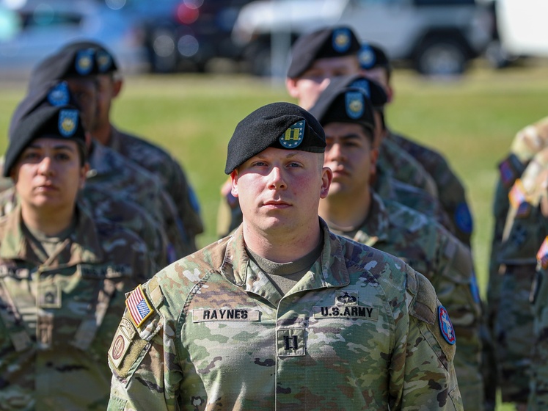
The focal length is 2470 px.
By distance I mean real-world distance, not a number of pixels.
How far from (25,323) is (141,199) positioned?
3.33m

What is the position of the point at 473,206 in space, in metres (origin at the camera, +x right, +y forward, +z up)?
(2.44, 30.29, -0.01)

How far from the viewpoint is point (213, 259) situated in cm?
862

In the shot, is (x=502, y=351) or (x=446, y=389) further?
(x=502, y=351)

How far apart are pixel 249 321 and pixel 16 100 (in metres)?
32.1

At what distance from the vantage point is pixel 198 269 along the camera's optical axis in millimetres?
8524

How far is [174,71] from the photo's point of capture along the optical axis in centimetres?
5026

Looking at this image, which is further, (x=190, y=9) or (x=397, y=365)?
(x=190, y=9)

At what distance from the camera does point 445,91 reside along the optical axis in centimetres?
4411

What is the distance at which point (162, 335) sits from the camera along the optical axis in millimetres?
8306

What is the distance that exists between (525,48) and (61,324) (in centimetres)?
3910

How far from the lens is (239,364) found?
8.24 m

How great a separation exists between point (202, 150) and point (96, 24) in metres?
9.60

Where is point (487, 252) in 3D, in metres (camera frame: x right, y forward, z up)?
(2.23, 25.88, -0.50)

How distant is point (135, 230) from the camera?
13097 millimetres

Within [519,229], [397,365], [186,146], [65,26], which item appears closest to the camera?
[397,365]

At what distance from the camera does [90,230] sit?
464 inches

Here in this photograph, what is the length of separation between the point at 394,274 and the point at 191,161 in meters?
26.6

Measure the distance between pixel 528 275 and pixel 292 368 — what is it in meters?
5.40

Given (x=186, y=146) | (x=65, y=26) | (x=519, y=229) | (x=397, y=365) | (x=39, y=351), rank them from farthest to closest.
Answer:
(x=65, y=26), (x=186, y=146), (x=519, y=229), (x=39, y=351), (x=397, y=365)

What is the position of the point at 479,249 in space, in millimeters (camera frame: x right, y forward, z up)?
(2183, 26289, -464)

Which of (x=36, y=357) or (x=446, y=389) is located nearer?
(x=446, y=389)

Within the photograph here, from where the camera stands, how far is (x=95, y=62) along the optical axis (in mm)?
15395
